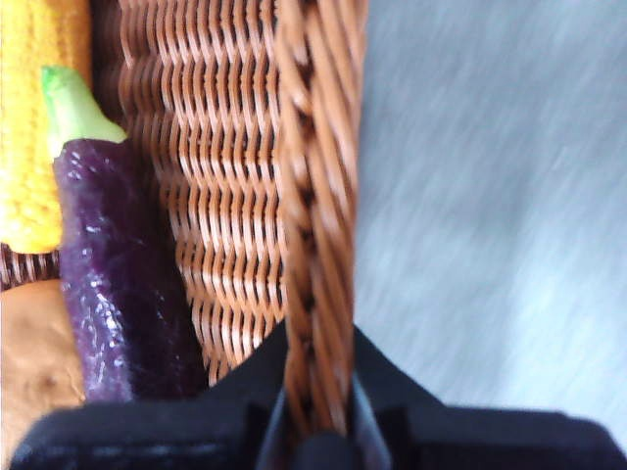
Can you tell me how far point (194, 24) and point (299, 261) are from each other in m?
0.13

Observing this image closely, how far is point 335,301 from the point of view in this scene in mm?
84

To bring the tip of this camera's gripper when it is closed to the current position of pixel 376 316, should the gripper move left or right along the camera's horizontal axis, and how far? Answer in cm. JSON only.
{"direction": "right", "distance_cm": 2.3}

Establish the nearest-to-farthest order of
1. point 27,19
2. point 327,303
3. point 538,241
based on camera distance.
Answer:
point 327,303 → point 538,241 → point 27,19

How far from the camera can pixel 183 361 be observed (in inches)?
6.91

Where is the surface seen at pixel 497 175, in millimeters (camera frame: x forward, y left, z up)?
(154, -61, 20)

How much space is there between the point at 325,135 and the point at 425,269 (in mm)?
101

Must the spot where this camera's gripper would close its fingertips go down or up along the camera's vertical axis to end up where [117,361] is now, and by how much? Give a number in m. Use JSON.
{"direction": "down", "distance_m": 0.021}

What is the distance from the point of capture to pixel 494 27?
0.476 ft

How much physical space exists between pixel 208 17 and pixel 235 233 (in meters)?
0.08

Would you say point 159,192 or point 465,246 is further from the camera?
point 159,192

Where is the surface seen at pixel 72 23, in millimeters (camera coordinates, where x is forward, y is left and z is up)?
(182, 103, 87)

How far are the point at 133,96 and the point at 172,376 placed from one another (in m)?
0.12

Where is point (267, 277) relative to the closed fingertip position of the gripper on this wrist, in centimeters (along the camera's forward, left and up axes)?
(3.4, 2.0, 0.9)

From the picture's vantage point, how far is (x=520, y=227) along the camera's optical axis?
0.15 metres

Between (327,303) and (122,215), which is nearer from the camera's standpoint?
(327,303)

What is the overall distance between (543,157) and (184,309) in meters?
0.15

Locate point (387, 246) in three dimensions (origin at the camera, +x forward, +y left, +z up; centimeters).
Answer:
(17.2, -2.6, -0.5)

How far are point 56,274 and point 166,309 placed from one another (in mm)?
76

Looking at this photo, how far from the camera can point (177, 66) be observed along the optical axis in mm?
174

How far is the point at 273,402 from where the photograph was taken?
0.08 m

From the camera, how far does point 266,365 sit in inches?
3.66

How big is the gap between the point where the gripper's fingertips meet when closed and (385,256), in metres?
0.05

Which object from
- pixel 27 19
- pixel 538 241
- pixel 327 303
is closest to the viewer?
pixel 327 303

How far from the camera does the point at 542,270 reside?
0.15 metres

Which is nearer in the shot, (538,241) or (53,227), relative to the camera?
(538,241)

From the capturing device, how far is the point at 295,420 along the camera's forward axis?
0.09 metres
